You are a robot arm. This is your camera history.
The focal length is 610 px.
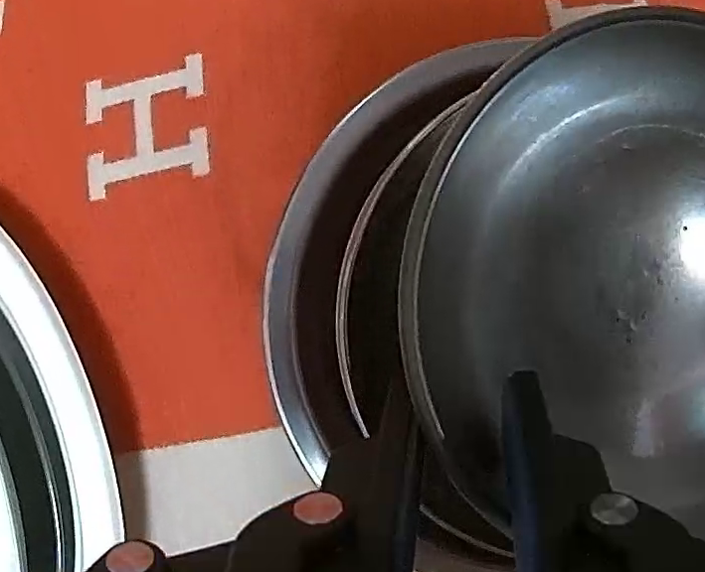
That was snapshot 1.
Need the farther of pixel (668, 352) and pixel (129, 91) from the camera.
pixel (129, 91)
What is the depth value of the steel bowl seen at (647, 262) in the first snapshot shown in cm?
12.7
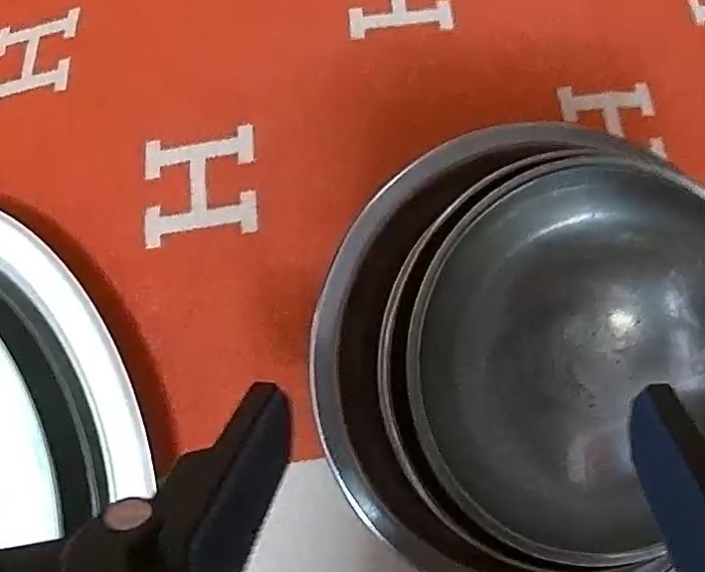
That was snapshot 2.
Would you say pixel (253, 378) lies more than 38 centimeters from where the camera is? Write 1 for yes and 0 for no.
0
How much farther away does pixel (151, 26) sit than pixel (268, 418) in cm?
14.0
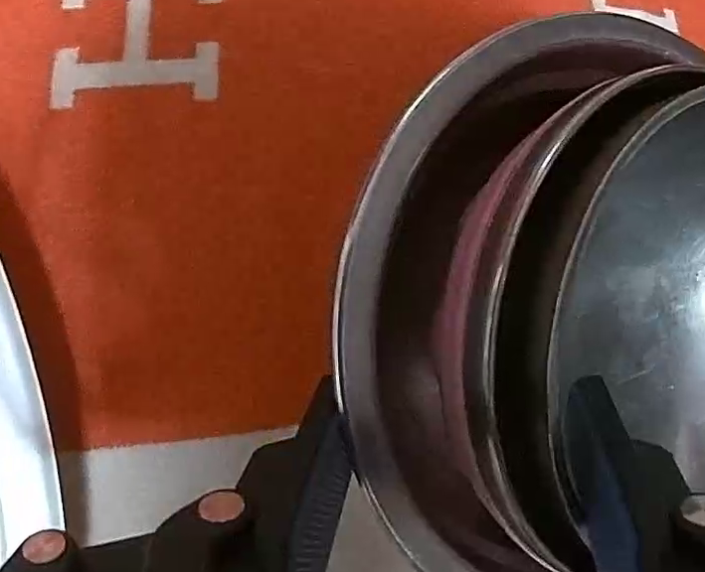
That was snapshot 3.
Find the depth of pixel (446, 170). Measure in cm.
11.8
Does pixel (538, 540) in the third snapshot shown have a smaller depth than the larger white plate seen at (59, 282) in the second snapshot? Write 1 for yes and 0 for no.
1
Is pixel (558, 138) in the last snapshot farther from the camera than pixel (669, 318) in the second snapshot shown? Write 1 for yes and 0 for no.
0
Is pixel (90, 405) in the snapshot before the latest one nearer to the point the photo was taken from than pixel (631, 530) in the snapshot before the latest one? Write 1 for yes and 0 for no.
0
